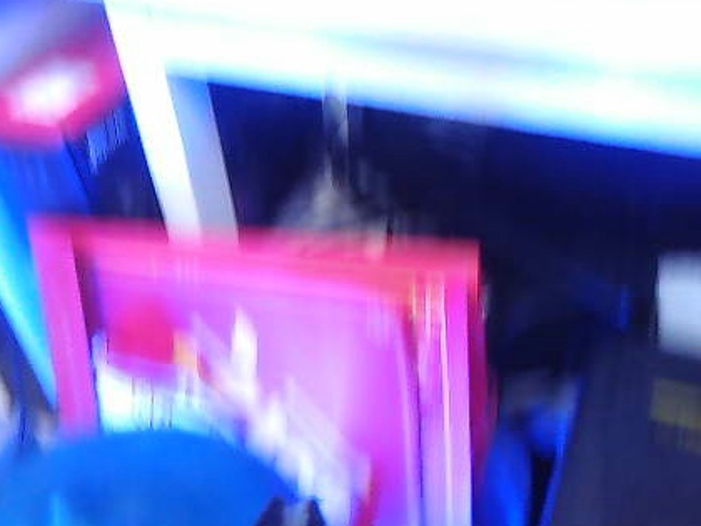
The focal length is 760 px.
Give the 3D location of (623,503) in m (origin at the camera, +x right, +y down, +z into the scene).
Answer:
(0.151, 0.133, 0.430)

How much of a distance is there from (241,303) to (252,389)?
2.90 inches

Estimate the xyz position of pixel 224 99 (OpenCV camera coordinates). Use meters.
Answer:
(-0.119, -0.154, 0.710)

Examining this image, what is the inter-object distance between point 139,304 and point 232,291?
0.10 metres

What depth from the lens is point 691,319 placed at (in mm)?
556

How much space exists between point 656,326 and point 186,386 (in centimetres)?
38.0

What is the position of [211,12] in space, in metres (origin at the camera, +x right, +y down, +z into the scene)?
(-0.098, -0.176, 0.526)

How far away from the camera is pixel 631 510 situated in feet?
1.40

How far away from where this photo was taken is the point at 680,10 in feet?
1.25

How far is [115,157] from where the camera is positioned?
0.70m

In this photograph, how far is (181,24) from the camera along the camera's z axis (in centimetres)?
54.8

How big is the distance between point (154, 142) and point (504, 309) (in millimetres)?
343

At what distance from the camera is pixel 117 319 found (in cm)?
65.4

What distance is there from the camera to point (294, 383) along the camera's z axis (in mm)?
580

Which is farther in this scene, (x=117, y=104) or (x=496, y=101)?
(x=117, y=104)

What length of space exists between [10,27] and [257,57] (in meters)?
0.30

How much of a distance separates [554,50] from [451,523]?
0.35 metres

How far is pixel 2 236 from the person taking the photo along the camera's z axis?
0.73 m

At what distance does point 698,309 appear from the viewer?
55.2 cm

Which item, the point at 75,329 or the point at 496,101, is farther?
the point at 75,329

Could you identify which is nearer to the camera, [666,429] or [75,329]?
[666,429]
